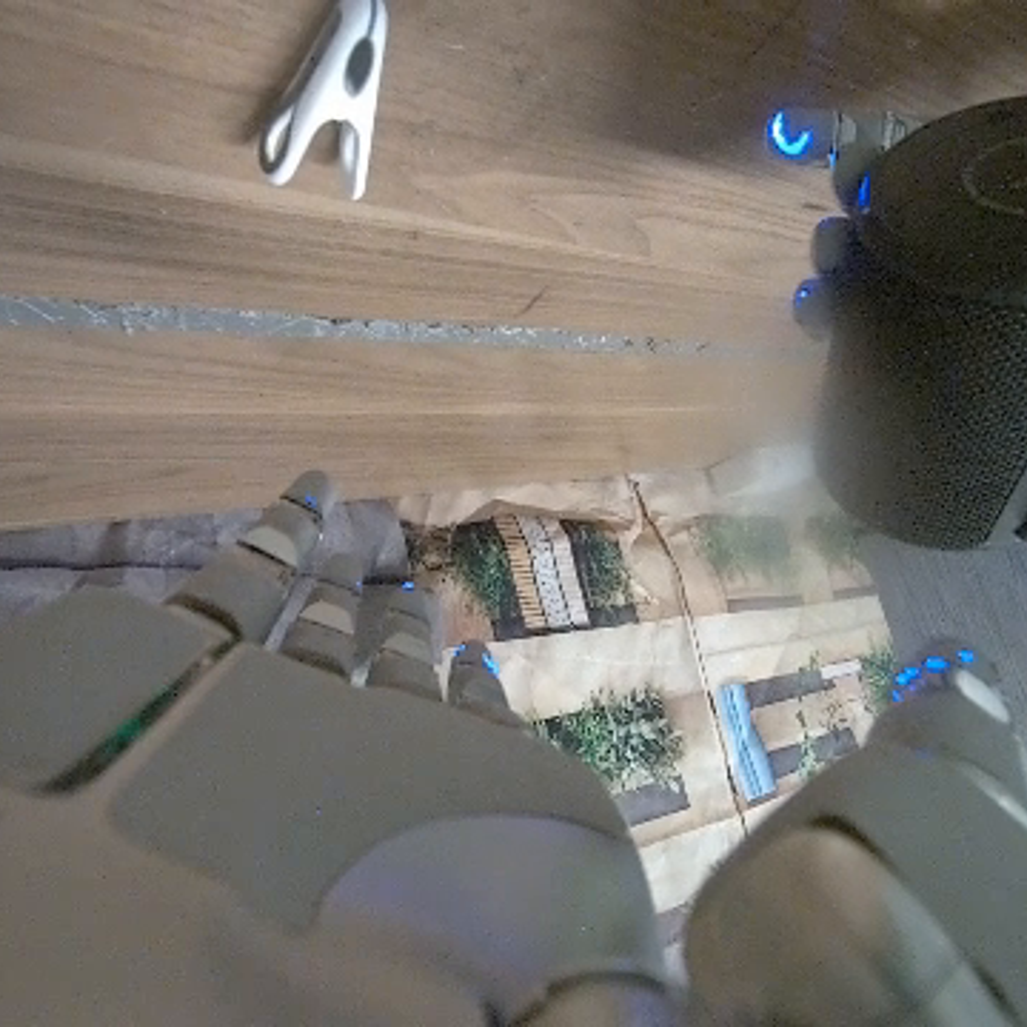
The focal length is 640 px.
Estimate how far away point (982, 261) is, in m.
0.153
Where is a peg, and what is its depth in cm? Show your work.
Position in the image: (323, 92)
Edge pixels: (289, 88), (376, 101)
Size in pixels = √((376 - 289)² + (101 - 88)²) = 88 px
Real size ≈ 2.7 cm
Depth = focal length · real size / size in pixels = 640 · 2.7 / 88 = 19.6 cm
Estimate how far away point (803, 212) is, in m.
0.357
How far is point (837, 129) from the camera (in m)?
0.198
